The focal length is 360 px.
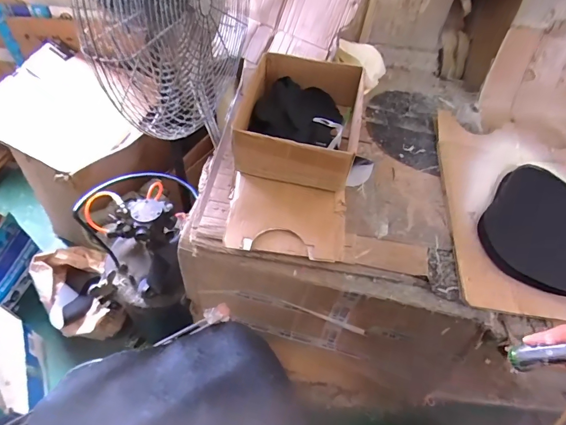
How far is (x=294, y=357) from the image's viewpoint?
1.323 meters

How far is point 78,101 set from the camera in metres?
1.612

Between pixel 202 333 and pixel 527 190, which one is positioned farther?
pixel 527 190

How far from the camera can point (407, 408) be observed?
1.302 metres

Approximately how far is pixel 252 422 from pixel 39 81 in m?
1.669

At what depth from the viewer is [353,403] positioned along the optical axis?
1.328 m

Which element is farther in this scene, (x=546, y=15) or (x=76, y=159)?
(x=76, y=159)

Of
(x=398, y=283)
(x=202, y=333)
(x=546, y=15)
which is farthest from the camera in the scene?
(x=546, y=15)

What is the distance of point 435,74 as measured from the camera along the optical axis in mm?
1306

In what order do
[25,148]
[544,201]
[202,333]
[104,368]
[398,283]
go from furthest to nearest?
[25,148]
[544,201]
[398,283]
[202,333]
[104,368]

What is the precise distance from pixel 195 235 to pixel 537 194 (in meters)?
0.885

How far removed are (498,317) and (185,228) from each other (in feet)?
2.362

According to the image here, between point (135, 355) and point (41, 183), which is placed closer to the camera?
point (135, 355)

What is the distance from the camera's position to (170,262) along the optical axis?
1.022 metres

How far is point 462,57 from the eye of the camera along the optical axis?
4.192ft

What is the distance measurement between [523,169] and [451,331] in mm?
512

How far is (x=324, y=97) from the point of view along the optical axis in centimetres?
101.5

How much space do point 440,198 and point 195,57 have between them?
71.9cm

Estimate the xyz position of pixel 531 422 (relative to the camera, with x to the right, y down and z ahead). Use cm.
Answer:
(81.7, 68.9, 120.5)

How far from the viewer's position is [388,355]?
942 millimetres

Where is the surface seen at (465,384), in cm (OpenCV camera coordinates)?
(62.8, 59.2, 125.7)

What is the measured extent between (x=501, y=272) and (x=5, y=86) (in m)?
1.871

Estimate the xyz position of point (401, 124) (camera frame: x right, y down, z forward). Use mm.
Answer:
(361, -268, 1093)
